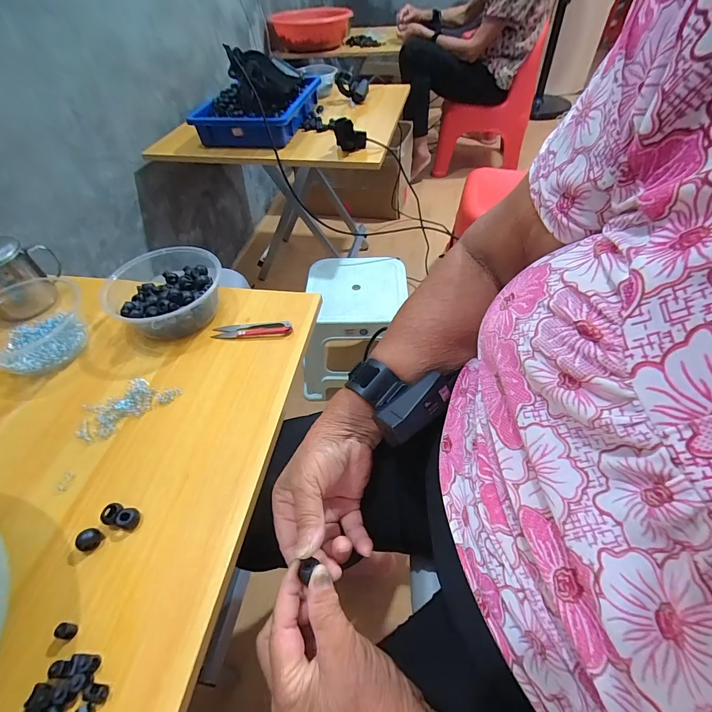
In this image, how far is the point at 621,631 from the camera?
0.14m

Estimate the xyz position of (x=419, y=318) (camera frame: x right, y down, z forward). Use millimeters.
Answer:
(56, -34, 326)

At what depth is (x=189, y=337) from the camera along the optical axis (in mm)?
470

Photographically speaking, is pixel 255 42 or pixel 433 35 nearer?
pixel 255 42

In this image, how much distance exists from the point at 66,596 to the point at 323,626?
8.31 inches

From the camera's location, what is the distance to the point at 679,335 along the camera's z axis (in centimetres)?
13.3

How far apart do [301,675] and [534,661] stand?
0.15 metres

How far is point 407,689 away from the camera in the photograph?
23.3 centimetres

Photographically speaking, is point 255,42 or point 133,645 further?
point 255,42

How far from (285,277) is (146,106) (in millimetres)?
644

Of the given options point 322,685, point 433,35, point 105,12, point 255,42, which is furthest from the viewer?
point 433,35

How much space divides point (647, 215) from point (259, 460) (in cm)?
34.8

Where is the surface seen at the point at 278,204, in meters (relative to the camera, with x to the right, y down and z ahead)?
(-0.352, -0.686, 1.653)

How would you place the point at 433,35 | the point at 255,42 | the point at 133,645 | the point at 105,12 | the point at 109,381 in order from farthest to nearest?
the point at 433,35 → the point at 255,42 → the point at 105,12 → the point at 109,381 → the point at 133,645

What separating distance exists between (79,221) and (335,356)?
2.039ft

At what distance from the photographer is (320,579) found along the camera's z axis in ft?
0.88

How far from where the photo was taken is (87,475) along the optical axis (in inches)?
13.92

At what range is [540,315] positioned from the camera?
7.27 inches

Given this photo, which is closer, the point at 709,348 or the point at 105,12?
the point at 709,348

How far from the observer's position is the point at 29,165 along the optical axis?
665mm

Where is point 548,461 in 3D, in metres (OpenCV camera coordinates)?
(0.091, 0.050, 0.171)

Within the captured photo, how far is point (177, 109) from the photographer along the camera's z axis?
102.1cm

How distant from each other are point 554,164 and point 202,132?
34.68 inches
